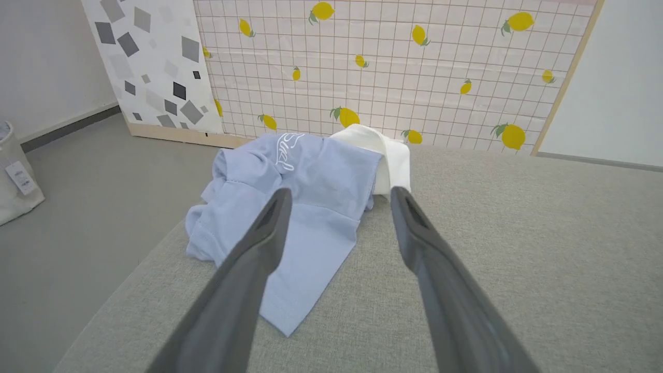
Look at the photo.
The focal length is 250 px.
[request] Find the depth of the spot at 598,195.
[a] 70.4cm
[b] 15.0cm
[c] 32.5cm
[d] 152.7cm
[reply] c
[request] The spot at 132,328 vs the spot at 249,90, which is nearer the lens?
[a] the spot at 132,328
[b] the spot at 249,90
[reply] a
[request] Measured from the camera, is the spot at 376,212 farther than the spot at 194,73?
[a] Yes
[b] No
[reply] b
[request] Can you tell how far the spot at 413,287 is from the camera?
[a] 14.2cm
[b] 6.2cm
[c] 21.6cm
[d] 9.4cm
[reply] c
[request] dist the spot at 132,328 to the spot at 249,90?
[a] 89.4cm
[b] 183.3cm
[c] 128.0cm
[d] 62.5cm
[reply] a
